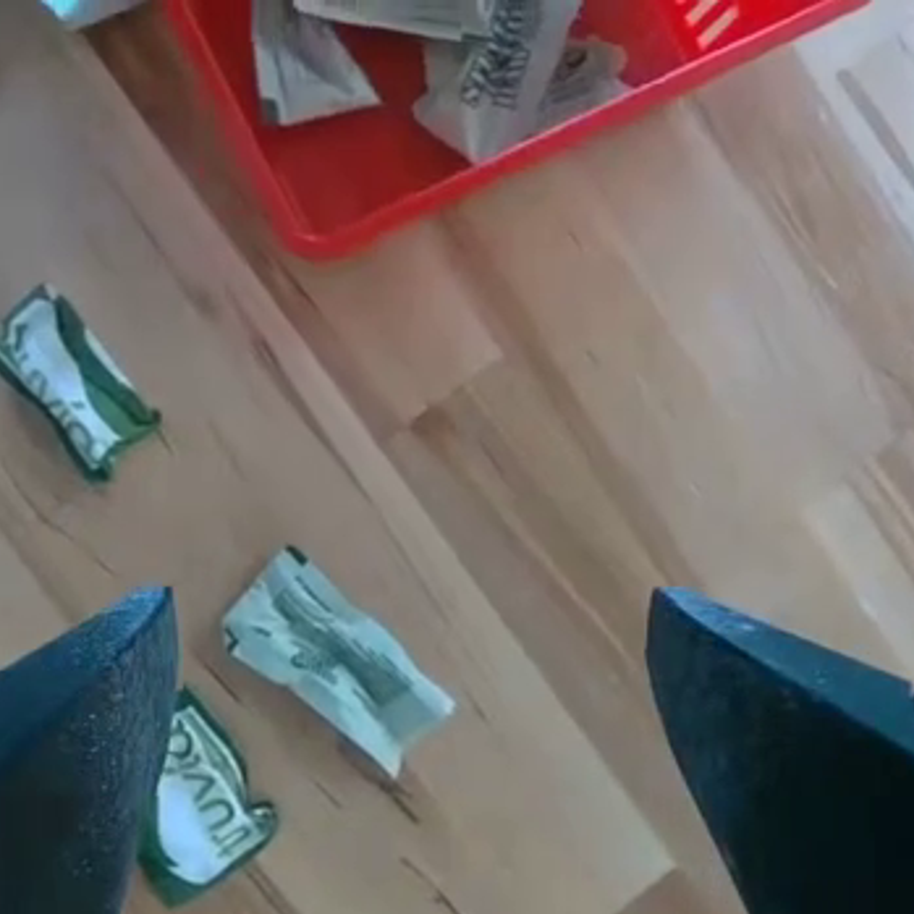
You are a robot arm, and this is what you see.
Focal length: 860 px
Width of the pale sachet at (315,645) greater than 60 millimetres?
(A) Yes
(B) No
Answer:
(B)
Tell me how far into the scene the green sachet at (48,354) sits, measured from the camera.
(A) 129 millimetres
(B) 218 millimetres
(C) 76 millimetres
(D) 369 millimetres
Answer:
(B)
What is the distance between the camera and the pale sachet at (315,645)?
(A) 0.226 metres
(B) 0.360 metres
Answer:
(A)
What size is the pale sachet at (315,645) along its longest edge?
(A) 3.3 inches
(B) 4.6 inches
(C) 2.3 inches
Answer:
(C)
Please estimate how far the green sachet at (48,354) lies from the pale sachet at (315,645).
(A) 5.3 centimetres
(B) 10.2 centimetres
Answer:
(B)
